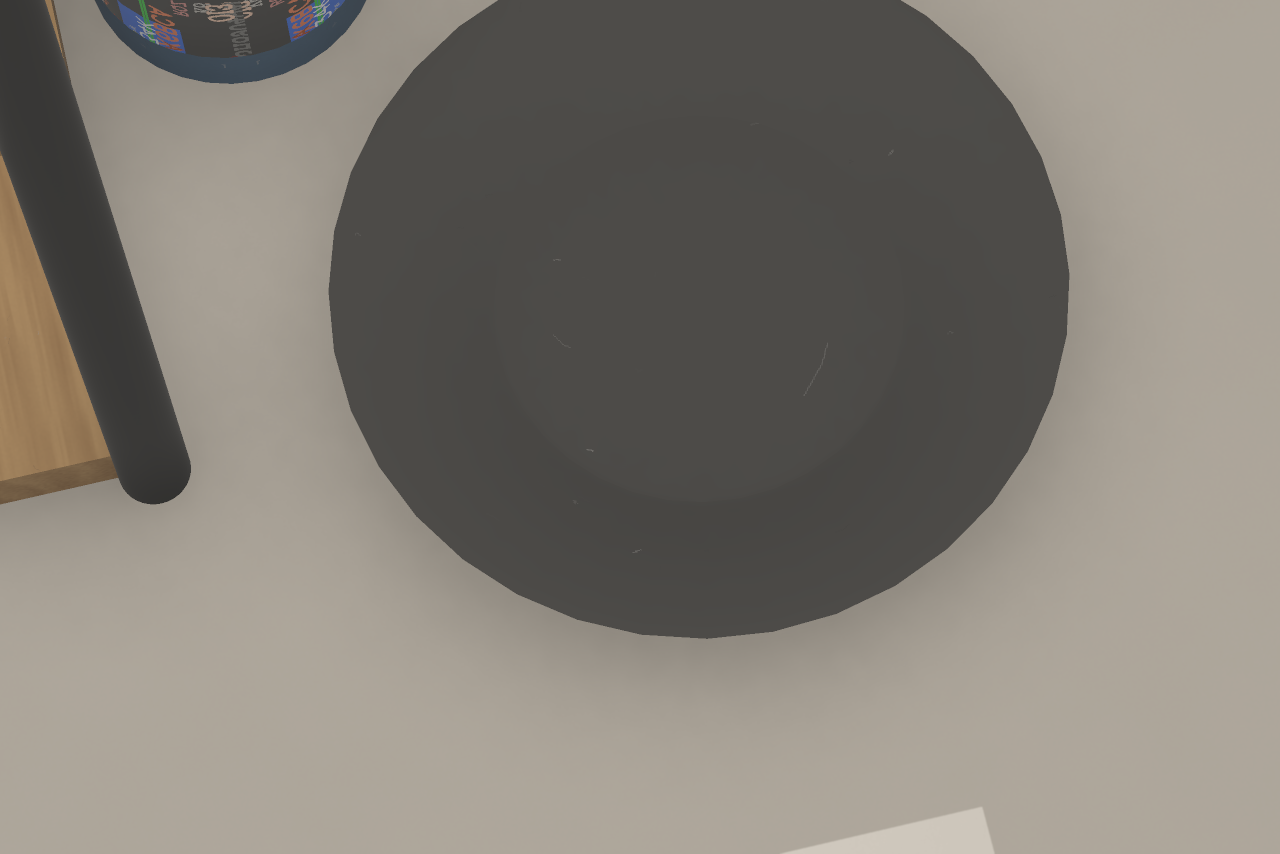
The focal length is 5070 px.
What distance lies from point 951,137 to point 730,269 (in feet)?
0.184

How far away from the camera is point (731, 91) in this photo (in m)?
1.116

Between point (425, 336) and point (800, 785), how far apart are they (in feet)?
0.414

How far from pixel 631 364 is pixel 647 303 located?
14 mm

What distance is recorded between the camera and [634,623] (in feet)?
3.493

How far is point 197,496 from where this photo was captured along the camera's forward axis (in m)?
1.095

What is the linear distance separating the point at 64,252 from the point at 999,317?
233 millimetres

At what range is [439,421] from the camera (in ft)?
3.563

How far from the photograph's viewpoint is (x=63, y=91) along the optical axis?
887 mm

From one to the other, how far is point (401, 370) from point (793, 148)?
10.1 cm

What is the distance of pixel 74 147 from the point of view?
0.908 m

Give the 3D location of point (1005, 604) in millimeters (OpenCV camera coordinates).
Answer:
(78, 38, 1084)

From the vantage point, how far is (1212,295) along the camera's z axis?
1.106 meters

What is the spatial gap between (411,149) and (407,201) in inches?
0.46

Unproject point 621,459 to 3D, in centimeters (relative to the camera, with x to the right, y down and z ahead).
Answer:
(-0.4, 0.7, 109.2)

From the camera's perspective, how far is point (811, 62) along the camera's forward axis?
1113 millimetres

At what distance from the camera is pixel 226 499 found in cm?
109.5

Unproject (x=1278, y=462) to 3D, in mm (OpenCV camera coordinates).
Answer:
(138, 8, 1094)
